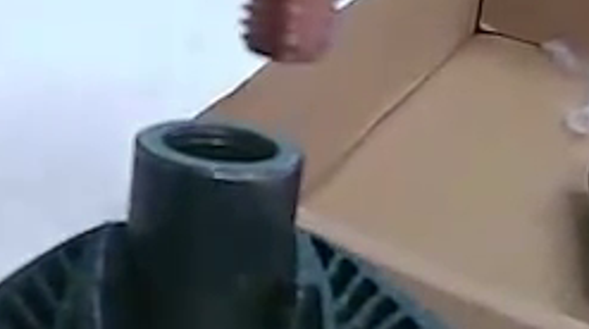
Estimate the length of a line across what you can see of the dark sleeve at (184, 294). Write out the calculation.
Actual size ≈ 2.2 cm
Opposite edges: (105, 283), (292, 309)
Size in pixels = √((292 − 105)² + (309 − 283)²) = 189 px
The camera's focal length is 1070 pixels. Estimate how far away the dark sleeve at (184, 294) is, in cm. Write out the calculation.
Depth = focal length × actual size ÷ size in pixels = 1070 × 2.2 ÷ 189 = 12.5 cm
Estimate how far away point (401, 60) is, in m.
0.281
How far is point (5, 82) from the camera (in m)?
0.298
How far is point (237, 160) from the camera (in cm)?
13.2
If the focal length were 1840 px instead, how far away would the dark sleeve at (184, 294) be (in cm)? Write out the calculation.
Depth = focal length × actual size ÷ size in pixels = 1840 × 2.2 ÷ 189 = 21.4 cm
